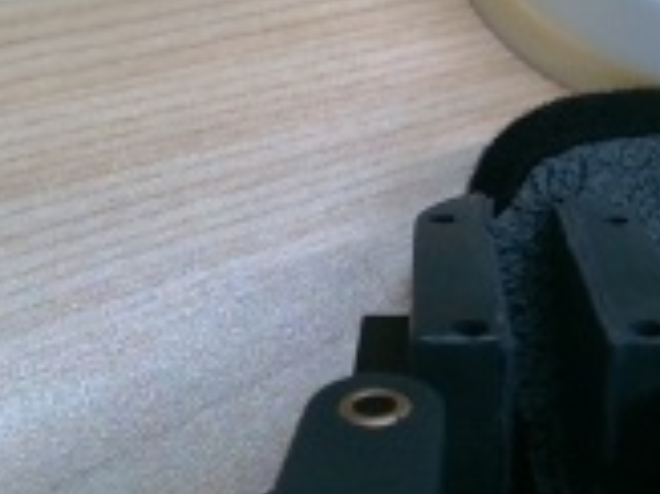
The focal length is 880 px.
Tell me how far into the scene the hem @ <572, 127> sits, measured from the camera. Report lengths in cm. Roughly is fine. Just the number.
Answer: 12
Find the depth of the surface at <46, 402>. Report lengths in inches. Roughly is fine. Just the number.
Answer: 4
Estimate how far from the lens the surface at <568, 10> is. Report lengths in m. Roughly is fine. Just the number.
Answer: 0.14
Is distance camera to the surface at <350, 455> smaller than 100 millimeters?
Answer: Yep
